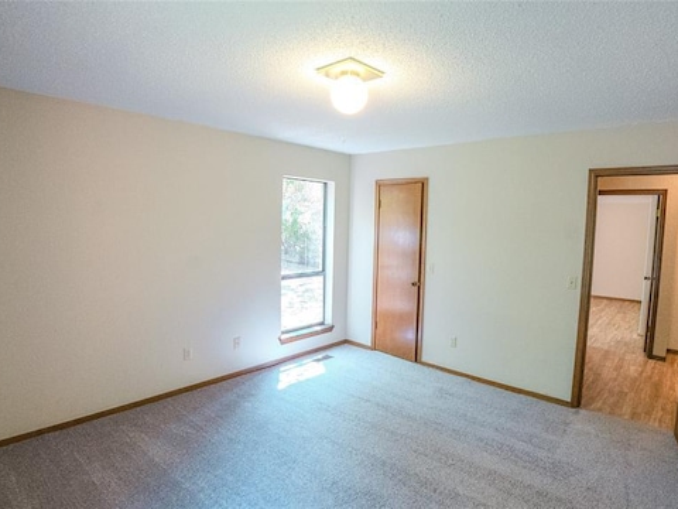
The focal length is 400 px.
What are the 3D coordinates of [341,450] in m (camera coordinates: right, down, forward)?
(0.02, 1.32, 2.69)

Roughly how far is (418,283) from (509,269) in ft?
3.35

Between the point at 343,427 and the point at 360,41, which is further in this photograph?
the point at 343,427

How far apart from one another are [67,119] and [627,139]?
4.13 metres

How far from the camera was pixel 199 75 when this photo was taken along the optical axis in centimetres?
228

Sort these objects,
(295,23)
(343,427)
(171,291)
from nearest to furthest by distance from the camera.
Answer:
(295,23) → (343,427) → (171,291)

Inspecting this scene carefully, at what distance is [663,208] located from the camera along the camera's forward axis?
4.37 meters

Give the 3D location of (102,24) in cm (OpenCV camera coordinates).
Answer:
(-97, -95, 173)

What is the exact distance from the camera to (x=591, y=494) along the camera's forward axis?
220cm

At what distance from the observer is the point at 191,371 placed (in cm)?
369

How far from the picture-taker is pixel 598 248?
831 centimetres

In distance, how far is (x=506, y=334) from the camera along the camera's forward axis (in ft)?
12.0

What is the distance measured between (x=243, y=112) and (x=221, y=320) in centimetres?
192

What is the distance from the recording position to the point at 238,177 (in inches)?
152

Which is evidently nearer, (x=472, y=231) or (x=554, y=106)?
(x=554, y=106)

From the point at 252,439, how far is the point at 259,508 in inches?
27.6

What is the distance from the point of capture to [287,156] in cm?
423

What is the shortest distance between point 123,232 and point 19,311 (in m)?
0.82

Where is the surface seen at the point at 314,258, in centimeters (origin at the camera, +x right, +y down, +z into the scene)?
(-28, 4, 483)

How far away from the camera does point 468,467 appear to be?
248cm

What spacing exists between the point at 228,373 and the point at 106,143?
2.25 m

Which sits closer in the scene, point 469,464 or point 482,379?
point 469,464

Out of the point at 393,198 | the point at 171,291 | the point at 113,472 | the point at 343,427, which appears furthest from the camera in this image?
the point at 393,198
